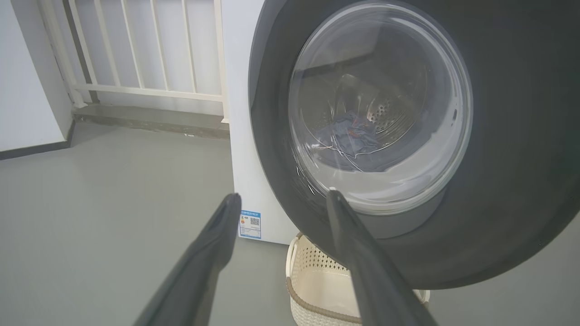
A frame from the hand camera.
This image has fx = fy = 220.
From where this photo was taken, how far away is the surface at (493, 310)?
about 563 millimetres
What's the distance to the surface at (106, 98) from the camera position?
about 1425 millimetres
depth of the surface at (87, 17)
about 1140 millimetres
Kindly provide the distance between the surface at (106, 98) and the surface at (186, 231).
about 1317 millimetres
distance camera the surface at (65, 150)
about 1149 millimetres
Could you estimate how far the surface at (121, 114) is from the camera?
about 1359 millimetres
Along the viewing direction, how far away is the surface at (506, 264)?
about 218 millimetres
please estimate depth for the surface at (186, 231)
about 734 millimetres
